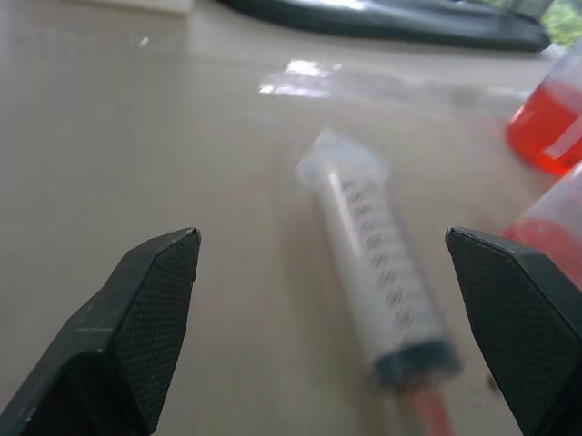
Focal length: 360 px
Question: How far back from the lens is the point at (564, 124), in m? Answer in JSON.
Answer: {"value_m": 0.291}

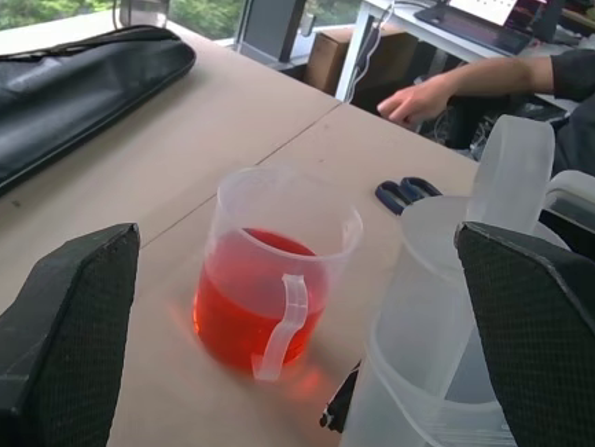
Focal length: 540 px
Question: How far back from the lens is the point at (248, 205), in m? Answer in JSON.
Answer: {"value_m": 0.355}

